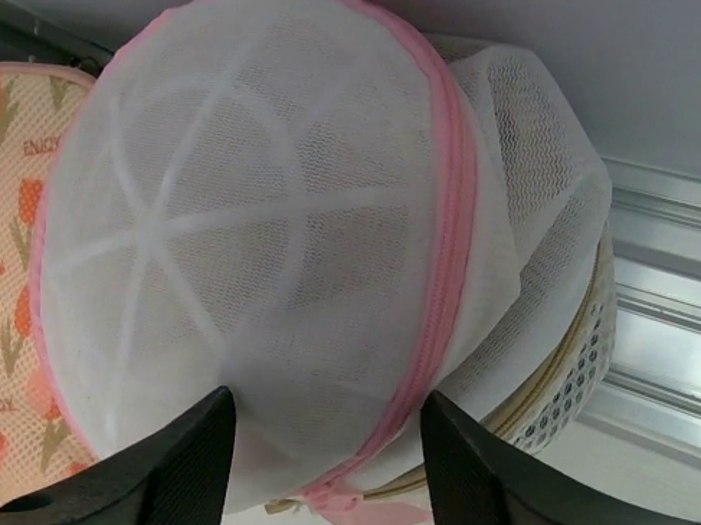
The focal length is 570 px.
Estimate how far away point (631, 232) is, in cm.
20.2
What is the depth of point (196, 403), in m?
0.135
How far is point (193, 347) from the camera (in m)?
0.144
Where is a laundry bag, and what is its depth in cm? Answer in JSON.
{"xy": [301, 215], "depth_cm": 13.4}
